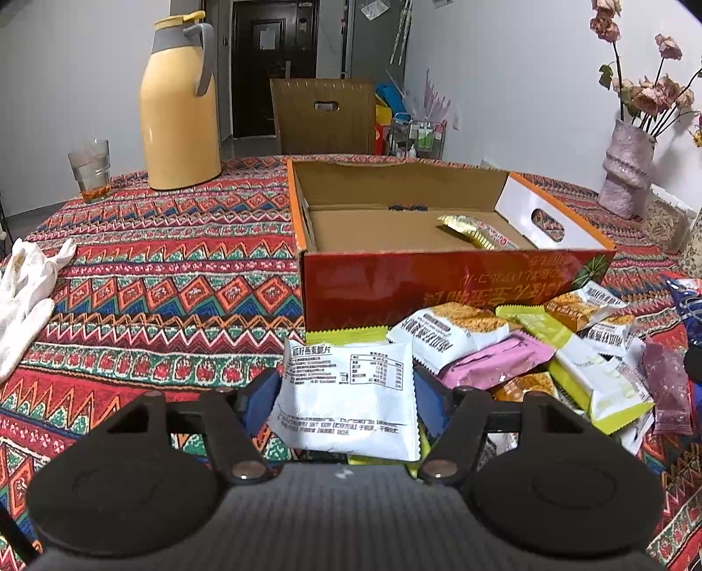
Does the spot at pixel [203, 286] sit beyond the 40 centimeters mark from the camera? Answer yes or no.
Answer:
No
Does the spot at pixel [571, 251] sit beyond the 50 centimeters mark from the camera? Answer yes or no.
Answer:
No
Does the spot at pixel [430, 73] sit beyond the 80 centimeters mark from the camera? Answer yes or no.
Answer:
Yes
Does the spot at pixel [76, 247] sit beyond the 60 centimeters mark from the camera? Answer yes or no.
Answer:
No
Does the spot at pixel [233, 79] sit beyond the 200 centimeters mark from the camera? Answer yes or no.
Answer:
Yes
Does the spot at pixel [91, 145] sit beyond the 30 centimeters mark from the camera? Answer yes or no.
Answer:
Yes
